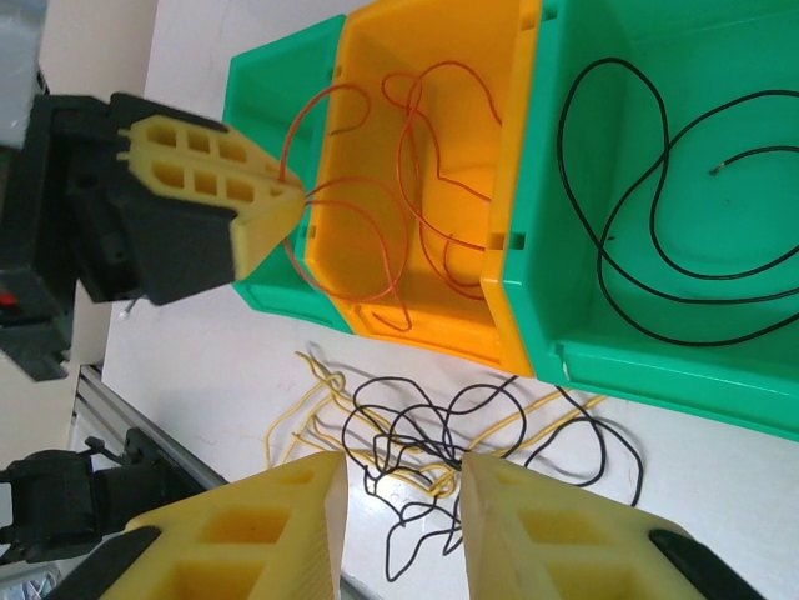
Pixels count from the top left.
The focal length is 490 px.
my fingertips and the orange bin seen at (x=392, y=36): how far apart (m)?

approximately 0.245 m

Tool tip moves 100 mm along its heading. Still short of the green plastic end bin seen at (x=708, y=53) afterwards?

yes

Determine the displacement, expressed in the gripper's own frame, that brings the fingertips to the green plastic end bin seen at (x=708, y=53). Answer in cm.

right 13.4 cm, up 7.3 cm, forward 17.3 cm

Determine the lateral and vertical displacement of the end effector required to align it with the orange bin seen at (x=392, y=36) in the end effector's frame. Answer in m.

left 0.006 m, up 0.081 m

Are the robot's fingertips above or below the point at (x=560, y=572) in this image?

above

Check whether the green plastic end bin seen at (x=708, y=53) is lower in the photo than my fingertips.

no

